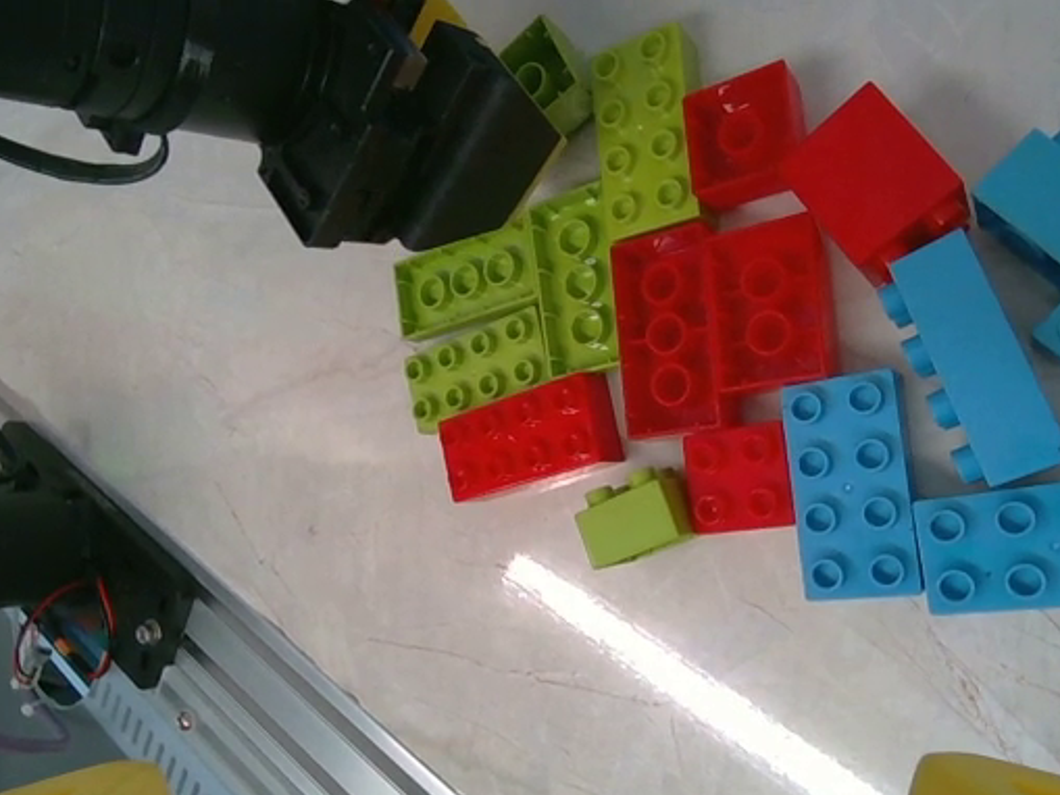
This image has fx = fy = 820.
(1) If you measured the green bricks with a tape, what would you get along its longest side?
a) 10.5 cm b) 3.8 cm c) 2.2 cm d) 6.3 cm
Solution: d) 6.3 cm
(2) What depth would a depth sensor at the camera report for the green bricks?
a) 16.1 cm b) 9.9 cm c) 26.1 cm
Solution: c) 26.1 cm
